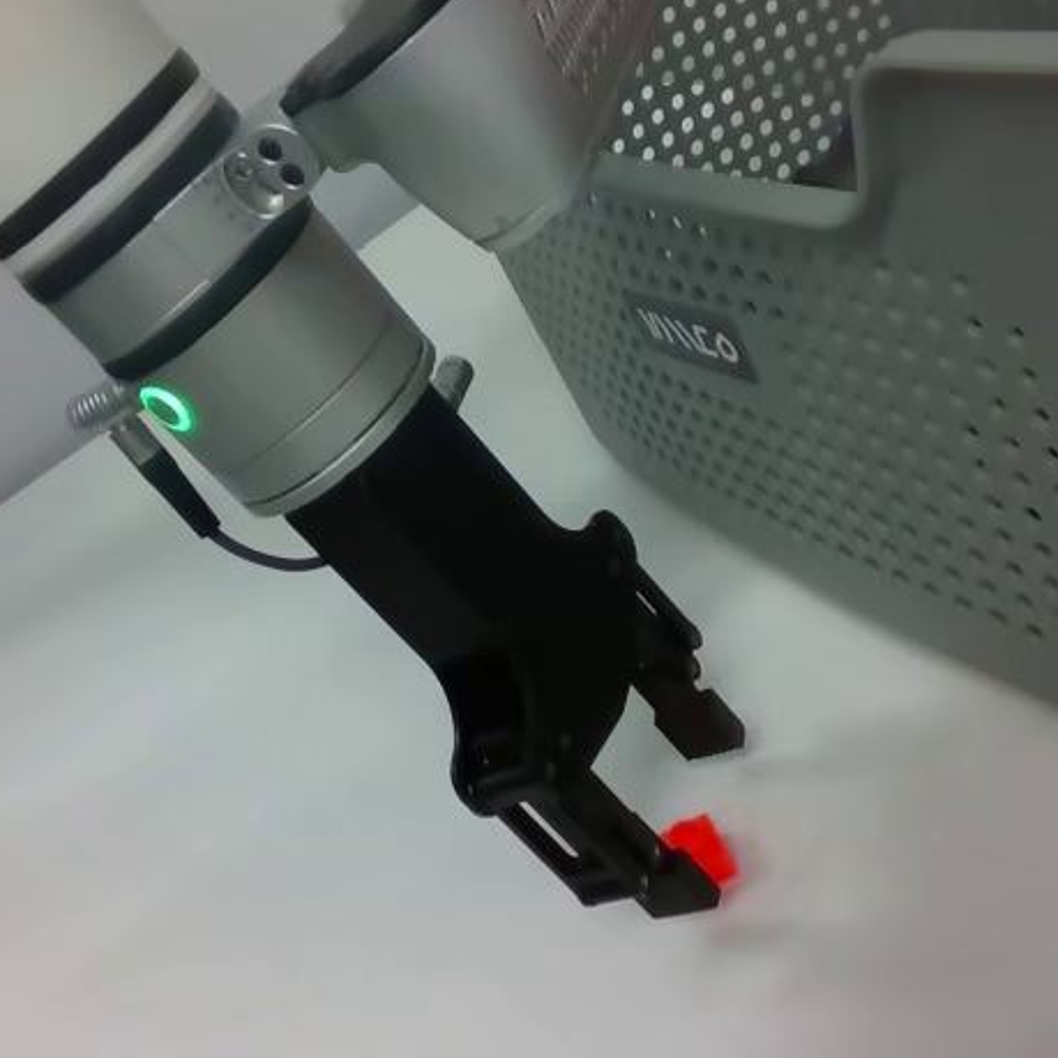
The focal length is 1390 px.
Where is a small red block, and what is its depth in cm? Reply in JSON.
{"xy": [697, 854], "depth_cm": 37.5}
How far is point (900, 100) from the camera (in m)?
0.249
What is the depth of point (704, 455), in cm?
43.5
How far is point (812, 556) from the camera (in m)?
0.415
